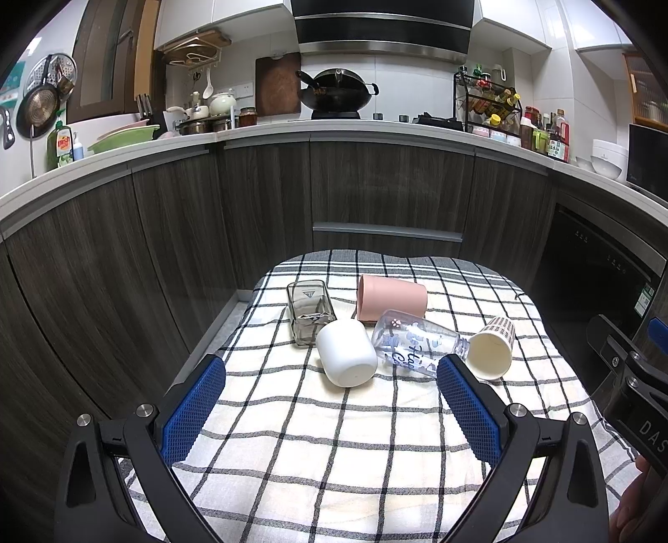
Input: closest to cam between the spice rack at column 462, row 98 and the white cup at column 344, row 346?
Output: white cup
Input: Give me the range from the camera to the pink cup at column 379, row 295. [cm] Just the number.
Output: 37.5
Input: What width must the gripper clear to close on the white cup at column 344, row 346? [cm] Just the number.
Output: 6.1
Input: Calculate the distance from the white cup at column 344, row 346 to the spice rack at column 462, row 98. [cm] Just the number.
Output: 137.1
